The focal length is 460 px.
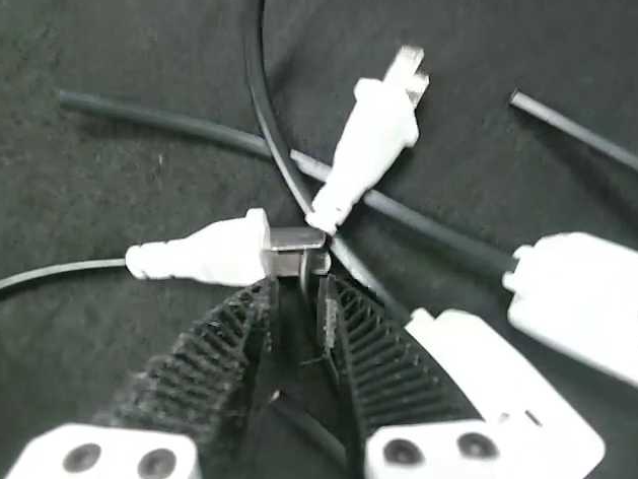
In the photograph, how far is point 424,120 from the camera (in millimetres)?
139

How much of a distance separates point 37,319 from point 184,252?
0.046 meters

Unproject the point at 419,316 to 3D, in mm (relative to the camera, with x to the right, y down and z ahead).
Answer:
(28, 21, 129)

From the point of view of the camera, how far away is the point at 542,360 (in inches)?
5.43

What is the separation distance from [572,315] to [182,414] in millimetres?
101

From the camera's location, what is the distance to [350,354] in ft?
0.336

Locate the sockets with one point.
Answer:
(592, 289)

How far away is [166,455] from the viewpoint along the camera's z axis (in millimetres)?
75

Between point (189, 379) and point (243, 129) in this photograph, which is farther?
point (243, 129)

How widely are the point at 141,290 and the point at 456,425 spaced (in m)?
0.093

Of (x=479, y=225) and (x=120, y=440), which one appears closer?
(x=120, y=440)

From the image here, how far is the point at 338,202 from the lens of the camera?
0.133 meters

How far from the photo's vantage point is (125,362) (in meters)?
0.131

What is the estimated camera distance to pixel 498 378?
11.9 cm

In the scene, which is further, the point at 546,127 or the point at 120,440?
the point at 546,127

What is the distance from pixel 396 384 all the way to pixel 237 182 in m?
0.073

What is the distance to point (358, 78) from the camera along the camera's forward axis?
0.137m

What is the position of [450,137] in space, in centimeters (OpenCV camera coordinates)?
(4.0, -3.1, 13.9)
